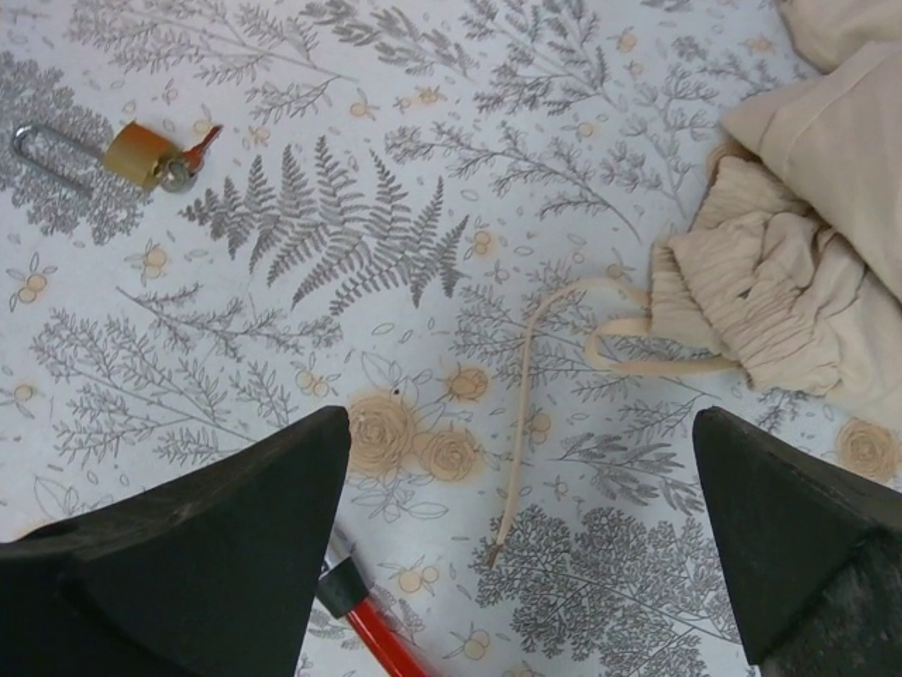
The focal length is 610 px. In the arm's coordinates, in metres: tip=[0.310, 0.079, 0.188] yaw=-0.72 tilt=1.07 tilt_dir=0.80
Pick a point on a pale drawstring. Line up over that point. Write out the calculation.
Pale drawstring: at (632, 325)
Where the gripper would land: (492, 446)
Error right in the picture ≈ 0.078 m
Error up in the picture ≈ 0.067 m
Picture right, in the arm's axes = (cos(yaw), sin(yaw)) = (cos(-0.72), sin(-0.72)) = (0.752, -0.659)
Picture up, in the arm's axes = (-sin(yaw), cos(yaw)) = (0.659, 0.752)
Move = error right × picture right + error up × picture up = 0.078 × (0.752, -0.659) + 0.067 × (0.659, 0.752) = (0.103, -0.001) m
New position = tip + move = (0.310, 0.079) + (0.103, -0.001) = (0.413, 0.078) m
Distance to move = √(0.103² + (-0.001)²) = 0.103 m
Lined up before moving (within 0.02 m)? 0.103 ≥ 0.02, so no
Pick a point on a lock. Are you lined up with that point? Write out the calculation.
Lock: at (143, 155)
Where the gripper would land: (492, 446)
Error right in the picture ≈ -0.190 m
Error up in the picture ≈ 0.153 m
Picture right, in the arm's axes = (cos(yaw), sin(yaw)) = (cos(-0.72), sin(-0.72)) = (0.752, -0.659)
Picture up, in the arm's axes = (-sin(yaw), cos(yaw)) = (0.659, 0.752)
Move = error right × picture right + error up × picture up = -0.190 × (0.752, -0.659) + 0.153 × (0.659, 0.752) = (-0.042, 0.240) m
New position = tip + move = (0.310, 0.079) + (-0.042, 0.240) = (0.268, 0.319) m
Distance to move = √((-0.042)² + 0.240²) = 0.244 m
Lined up (within 0.02 m)? 0.244 ≥ 0.02, so no
